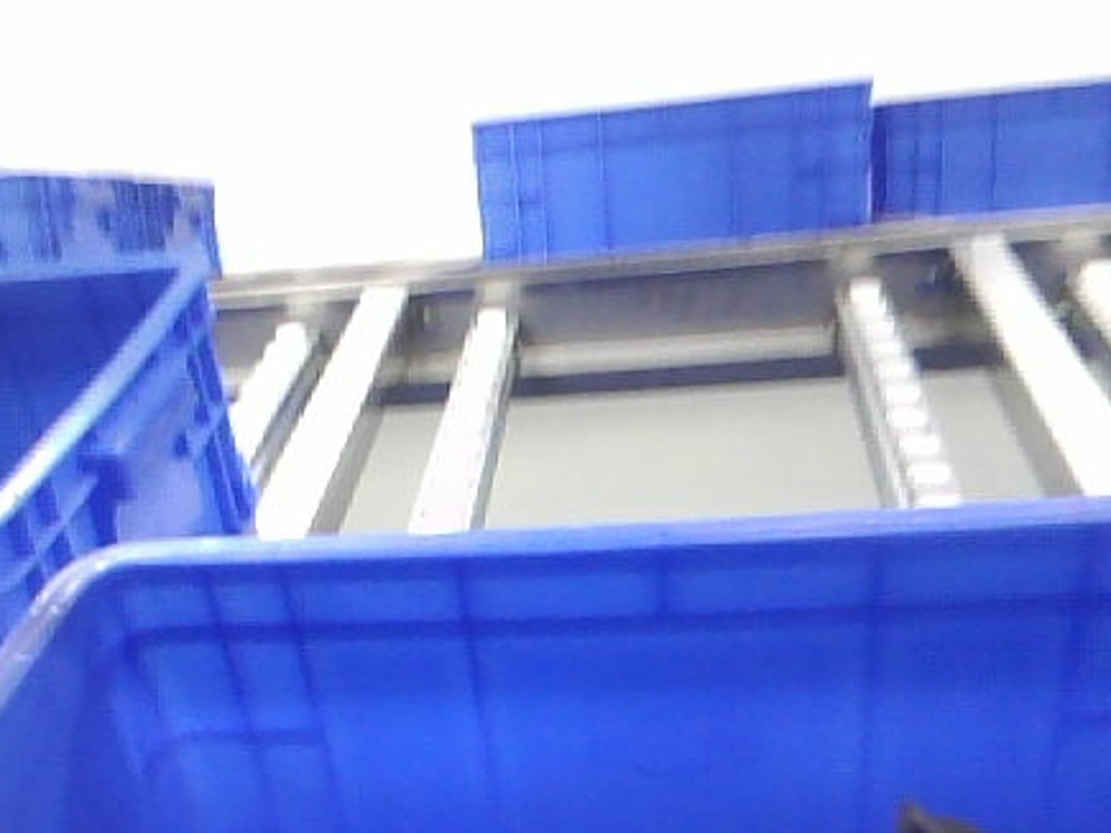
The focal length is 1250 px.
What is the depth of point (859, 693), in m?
0.447
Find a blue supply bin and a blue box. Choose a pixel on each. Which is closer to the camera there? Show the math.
Blue supply bin: at (366, 788), depth ≈ 49.9 cm
Blue box: at (747, 164), depth ≈ 137.3 cm
Compare the depths: 49.9 < 137.3
Closer: blue supply bin
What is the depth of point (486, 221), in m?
1.430
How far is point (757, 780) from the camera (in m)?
0.474
